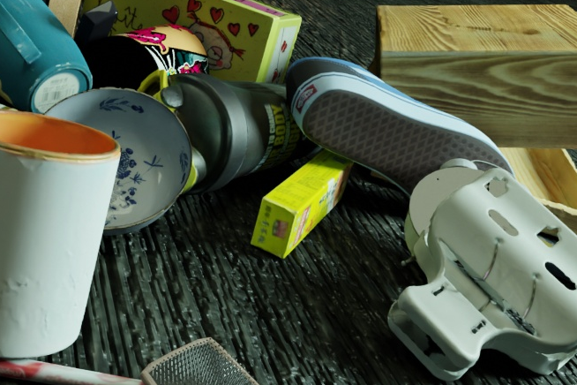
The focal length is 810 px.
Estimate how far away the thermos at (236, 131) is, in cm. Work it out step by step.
Opposite edges: (156, 72), (213, 191)
Real span parallel to the image plane ≈ 11.2 cm
Span in pixels = √((213 − 156)² + (191 − 72)²) = 132 px
Depth = focal length × real span ÷ span in pixels = 810 × 11.2 ÷ 132 = 68.7 cm
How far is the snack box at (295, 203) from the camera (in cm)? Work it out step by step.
Opposite edges: (340, 157), (255, 246)
Real span parallel to the image plane ≈ 9.7 cm
Span in pixels = √((340 − 255)² + (246 − 157)²) = 123 px
Depth = focal length × real span ÷ span in pixels = 810 × 9.7 ÷ 123 = 63.9 cm
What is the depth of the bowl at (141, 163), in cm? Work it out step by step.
Opposite edges: (89, 90), (153, 222)
Real span parallel to the image plane ≈ 10.2 cm
Span in pixels = √((153 − 89)² + (222 − 90)²) = 147 px
Depth = focal length × real span ÷ span in pixels = 810 × 10.2 ÷ 147 = 56.2 cm
